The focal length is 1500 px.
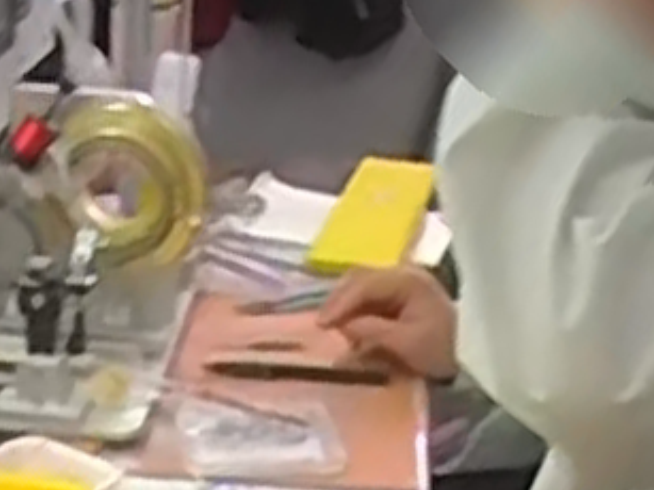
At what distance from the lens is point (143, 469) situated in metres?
0.950

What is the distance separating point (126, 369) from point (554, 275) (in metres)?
0.449

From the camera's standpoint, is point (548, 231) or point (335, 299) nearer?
point (548, 231)

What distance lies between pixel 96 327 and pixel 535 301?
0.486m

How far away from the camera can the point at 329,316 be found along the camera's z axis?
1.125 metres

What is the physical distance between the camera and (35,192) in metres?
0.999

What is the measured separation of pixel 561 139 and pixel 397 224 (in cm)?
73.6

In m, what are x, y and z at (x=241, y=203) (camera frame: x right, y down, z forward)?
(-0.080, -0.039, 1.393)

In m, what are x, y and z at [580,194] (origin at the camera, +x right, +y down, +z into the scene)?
(0.108, -0.021, 0.647)

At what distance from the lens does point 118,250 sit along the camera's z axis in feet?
3.273

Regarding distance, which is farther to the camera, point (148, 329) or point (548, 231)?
point (148, 329)

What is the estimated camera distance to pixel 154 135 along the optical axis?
99.5cm

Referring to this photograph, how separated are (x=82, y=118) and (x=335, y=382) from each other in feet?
0.853

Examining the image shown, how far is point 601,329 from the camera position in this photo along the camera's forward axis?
2.028 ft

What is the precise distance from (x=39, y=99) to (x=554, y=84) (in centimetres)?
35.2

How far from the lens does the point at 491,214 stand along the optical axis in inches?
25.79

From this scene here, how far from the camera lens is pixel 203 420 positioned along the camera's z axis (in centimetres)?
101.1

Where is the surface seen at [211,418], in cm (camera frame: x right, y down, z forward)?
(-7.8, 11.8, 101.2)

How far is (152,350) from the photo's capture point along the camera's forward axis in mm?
1043

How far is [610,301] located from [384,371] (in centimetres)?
50.9
